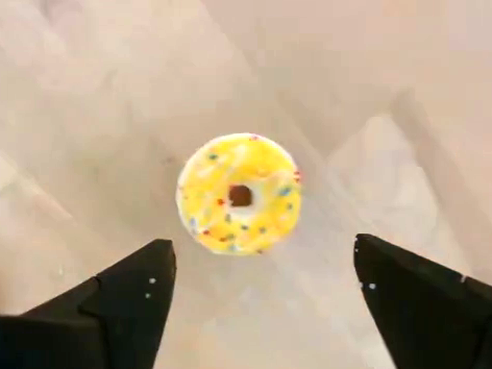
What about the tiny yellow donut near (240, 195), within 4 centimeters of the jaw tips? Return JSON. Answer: {"answer": true}
